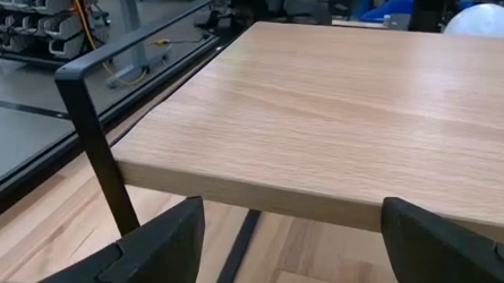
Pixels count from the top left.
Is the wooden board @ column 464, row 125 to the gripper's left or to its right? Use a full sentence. Relative to the gripper, the wooden board @ column 464, row 125 is on the right.
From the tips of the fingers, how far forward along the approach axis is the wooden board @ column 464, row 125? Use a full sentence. Along where the gripper points, the separation between its tips and the wooden board @ column 464, row 125 is 59 millimetres.
